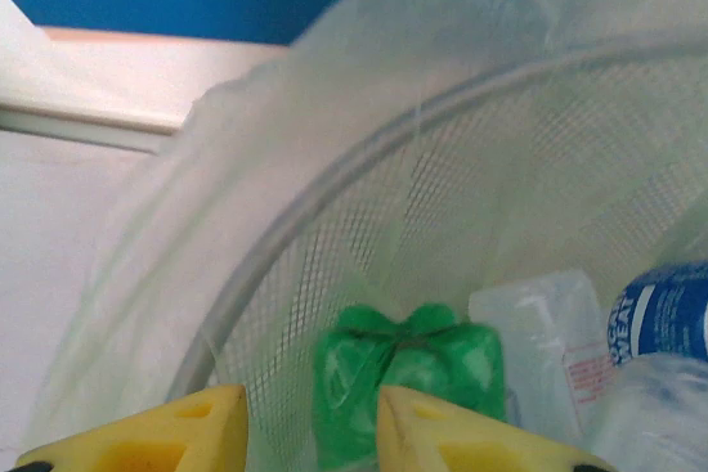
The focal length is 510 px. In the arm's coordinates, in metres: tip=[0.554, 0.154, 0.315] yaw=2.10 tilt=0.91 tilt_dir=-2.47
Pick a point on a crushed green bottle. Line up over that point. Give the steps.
Crushed green bottle: pixel (409, 365)
Where the gripper would land: (346, 428)
Offset right in the picture ≈ 0.018 m
Offset up in the picture ≈ 0.017 m
Picture right, in the arm's axes = (cos(yaw), sin(yaw)) = (cos(2.10), sin(2.10)) = (-0.505, 0.863)
Picture up, in the arm's axes = (-sin(yaw), cos(yaw)) = (-0.863, -0.505)
Move = offset right · picture right + offset up · picture up = 0.018 · (-0.505, 0.863) + 0.017 · (-0.863, -0.505) = (-0.024, 0.007) m
Target = tip + move = (0.554, 0.154) + (-0.024, 0.007) = (0.530, 0.161) m
Length of the move = √((-0.024)² + 0.007²) = 0.025 m
Lined up to begin with (within 0.02 m)? 0.025 ≥ 0.02, so no
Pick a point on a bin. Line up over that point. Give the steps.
Bin: pixel (283, 295)
Where the gripper would land: (346, 428)
Offset right in the picture ≈ -0.011 m
Offset up in the picture ≈ 0.027 m
Picture right, in the arm's axes = (cos(yaw), sin(yaw)) = (cos(2.10), sin(2.10)) = (-0.505, 0.863)
Picture up, in the arm's axes = (-sin(yaw), cos(yaw)) = (-0.863, -0.505)
Move = offset right · picture right + offset up · picture up = -0.011 · (-0.505, 0.863) + 0.027 · (-0.863, -0.505) = (-0.018, -0.023) m
Target = tip + move = (0.554, 0.154) + (-0.018, -0.023) = (0.536, 0.131) m
Length of the move = √((-0.018)² + (-0.023)²) = 0.029 m
Lined up to begin with (within 0.02 m)? 0.029 ≥ 0.02, so no
